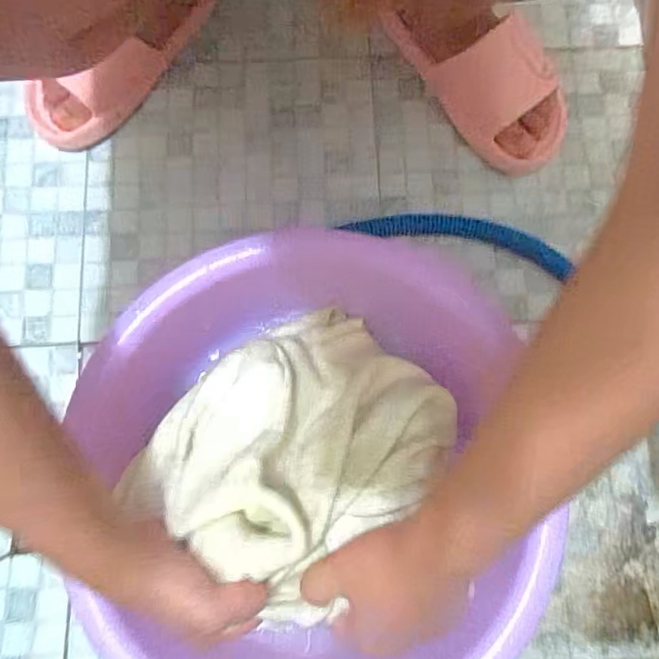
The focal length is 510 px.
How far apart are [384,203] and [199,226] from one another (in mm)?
188

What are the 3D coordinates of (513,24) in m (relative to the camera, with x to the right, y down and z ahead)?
(0.177, -0.292, 0.487)

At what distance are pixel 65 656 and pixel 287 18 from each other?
0.651 meters

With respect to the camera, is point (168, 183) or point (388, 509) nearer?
point (388, 509)

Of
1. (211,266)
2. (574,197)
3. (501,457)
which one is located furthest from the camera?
(574,197)

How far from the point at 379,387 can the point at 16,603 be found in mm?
376

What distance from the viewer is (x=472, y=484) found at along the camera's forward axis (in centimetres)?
27.0

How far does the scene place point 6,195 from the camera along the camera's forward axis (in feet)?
1.687

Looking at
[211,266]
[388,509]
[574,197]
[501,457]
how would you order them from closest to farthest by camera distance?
1. [501,457]
2. [388,509]
3. [211,266]
4. [574,197]

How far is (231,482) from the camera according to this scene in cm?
33.1

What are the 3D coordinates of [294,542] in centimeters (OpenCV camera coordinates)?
(-2.2, 13.1, 31.2)

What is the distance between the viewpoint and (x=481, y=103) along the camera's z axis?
528 mm

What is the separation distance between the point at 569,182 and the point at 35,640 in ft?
2.170

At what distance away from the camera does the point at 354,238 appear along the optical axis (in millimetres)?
504

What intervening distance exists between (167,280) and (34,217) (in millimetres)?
224

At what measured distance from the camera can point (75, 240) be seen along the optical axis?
0.508 m

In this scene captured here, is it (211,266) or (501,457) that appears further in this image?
(211,266)

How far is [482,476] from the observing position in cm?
26.6

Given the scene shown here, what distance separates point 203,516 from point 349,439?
0.362ft

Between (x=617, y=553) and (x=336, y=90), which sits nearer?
(x=617, y=553)

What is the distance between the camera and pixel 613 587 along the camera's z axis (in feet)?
1.481

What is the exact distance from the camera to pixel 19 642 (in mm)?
440

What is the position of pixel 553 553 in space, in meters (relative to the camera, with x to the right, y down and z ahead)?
(0.152, 0.151, 0.344)
